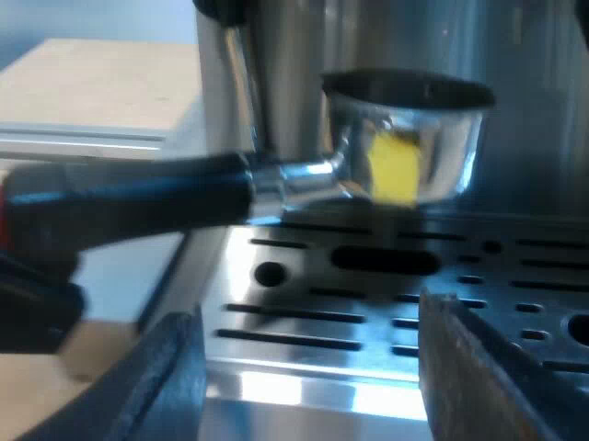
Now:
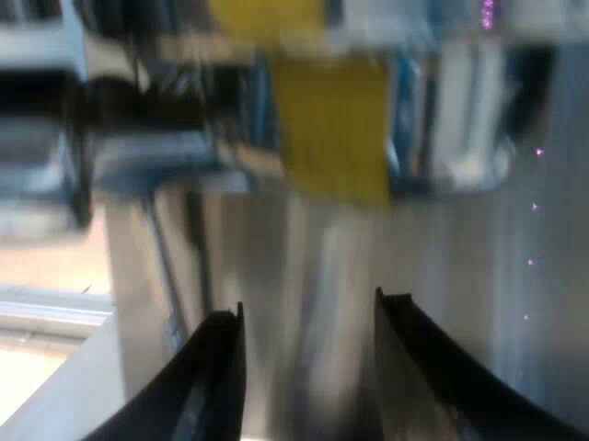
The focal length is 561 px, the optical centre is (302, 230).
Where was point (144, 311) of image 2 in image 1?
[219, 131]
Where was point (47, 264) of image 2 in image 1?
[69, 118]
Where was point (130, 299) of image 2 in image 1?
[209, 122]
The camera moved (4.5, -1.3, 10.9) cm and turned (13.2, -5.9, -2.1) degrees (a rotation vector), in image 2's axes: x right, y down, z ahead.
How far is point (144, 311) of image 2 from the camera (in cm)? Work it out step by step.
Same point in image 1: (219, 131)
Lens distortion: small
Corrected for the turn = (219, 131) rotated by (-13.2, 5.9, 2.1) degrees = (280, 260)
Disparity in x = 280 - 144 = 136 px
Pixels from centre = 280 - 302 = -22 px
Depth = (focal length * move right - pixels from centre * move ahead) / disparity = (561 * 4.5 - (-22) * 10.9) / 136 = (2524.5 - (-239.8)) / 136 = 2764.3 / 136 = 20.3 cm
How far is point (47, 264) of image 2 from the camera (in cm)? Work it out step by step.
Same point in image 1: (69, 118)
Lens distortion: small
Corrected for the turn = (69, 118) rotated by (-13.2, 5.9, 2.1) degrees = (140, 243)
Disparity in x = 140 - 47 = 93 px
Pixels from centre = 140 - 302 = -162 px
Depth = (focal length * move right - pixels from centre * move ahead) / disparity = (561 * 4.5 - (-162) * 10.9) / 93 = (2524.5 - (-1765.8)) / 93 = 4290.3 / 93 = 46.1 cm
